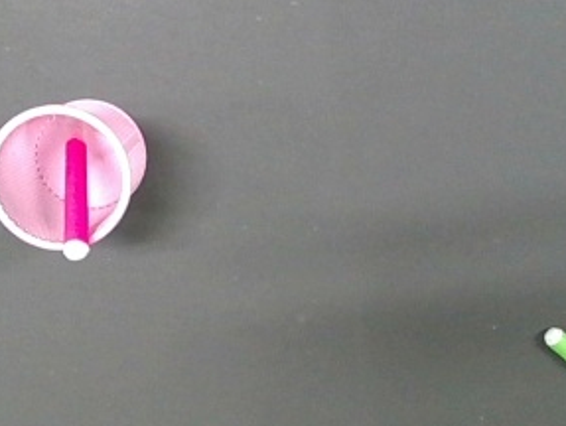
**Question:** Does the point at (517, 170) fall at a range of less than 55 in from the camera? Yes or no?
**Answer:** yes

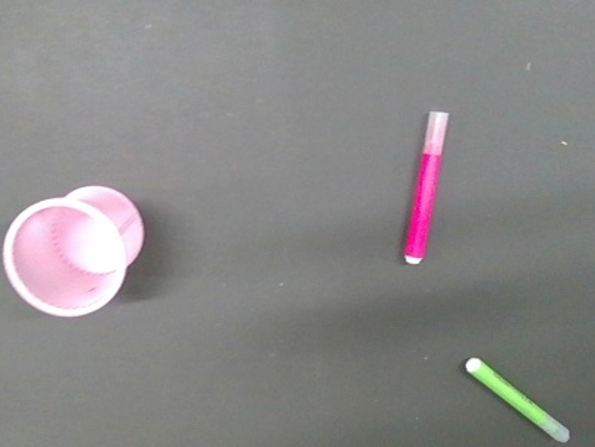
**Question:** Does the point at (525, 414) fall at a range of less than 9.2 in from the camera? Yes or no?
**Answer:** no

